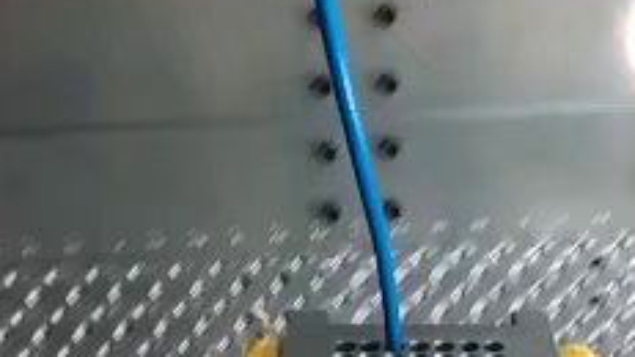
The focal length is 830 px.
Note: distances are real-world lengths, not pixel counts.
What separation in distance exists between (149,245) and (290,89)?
104mm

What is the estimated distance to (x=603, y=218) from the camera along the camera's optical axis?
1.304 feet

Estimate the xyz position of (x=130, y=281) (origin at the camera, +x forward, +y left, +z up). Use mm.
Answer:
(421, 92, -52)

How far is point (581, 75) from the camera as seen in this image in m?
0.385

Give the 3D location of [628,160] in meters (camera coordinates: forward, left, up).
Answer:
(0.391, -0.150, 0.009)

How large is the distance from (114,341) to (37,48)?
146 millimetres

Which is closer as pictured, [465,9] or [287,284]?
[465,9]

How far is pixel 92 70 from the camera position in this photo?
1.317ft

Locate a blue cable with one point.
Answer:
(353, 105)

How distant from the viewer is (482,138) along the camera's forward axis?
0.394 metres

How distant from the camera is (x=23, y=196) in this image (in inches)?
16.38

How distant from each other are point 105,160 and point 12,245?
0.064 meters

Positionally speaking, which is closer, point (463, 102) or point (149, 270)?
point (463, 102)

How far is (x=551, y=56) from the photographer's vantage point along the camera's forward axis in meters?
0.384

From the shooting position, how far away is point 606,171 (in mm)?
393

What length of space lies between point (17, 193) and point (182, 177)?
7.9 cm

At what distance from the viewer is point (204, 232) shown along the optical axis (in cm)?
41.3
